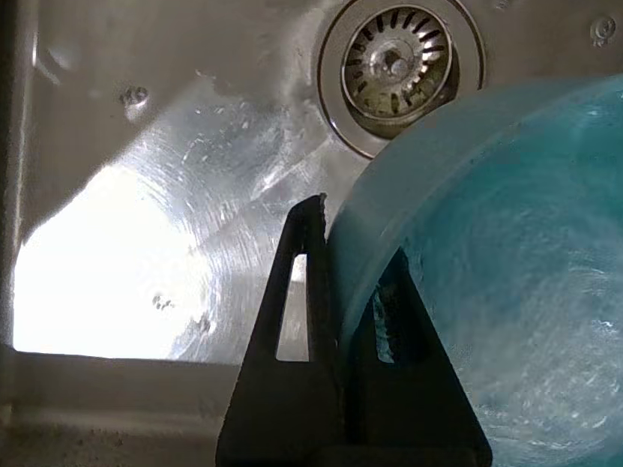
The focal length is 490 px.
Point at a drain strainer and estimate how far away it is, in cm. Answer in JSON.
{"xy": [402, 51], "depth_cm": 33.0}
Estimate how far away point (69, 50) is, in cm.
29.0
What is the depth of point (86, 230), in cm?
31.6
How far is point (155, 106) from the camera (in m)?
0.31
